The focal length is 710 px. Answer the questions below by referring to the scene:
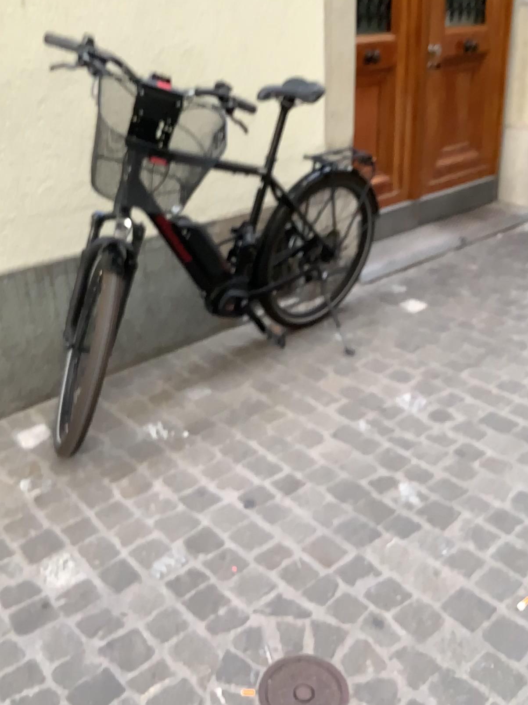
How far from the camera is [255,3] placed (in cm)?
270

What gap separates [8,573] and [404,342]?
1.78m

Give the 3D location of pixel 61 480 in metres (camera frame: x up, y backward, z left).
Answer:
(-0.39, -2.19, 0.62)

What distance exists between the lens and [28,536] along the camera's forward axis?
6.47 feet

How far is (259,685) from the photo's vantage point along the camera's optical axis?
153 cm

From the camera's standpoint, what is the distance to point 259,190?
8.35 feet

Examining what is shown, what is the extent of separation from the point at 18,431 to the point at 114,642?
1.02 m

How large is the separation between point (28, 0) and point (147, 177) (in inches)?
29.6

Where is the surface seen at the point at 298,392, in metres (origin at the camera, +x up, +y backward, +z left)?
(-0.14, -2.62, -0.13)

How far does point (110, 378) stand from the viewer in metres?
2.69

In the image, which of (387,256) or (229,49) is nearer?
(229,49)

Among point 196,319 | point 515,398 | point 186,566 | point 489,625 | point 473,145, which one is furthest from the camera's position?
point 473,145

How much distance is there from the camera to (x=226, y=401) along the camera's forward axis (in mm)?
2570

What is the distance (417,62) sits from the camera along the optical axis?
12.4 feet

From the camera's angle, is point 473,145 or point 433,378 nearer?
point 433,378

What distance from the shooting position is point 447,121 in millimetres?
4240

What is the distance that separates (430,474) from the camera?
217 cm

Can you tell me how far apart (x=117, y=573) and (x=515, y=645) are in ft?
3.18

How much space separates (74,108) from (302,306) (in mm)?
1300

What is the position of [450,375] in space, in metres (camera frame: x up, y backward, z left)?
(-0.09, -2.71, -0.70)

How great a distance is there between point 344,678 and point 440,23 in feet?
11.5

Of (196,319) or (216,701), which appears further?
(196,319)

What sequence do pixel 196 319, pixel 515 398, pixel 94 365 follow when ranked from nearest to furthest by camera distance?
pixel 94 365 → pixel 515 398 → pixel 196 319
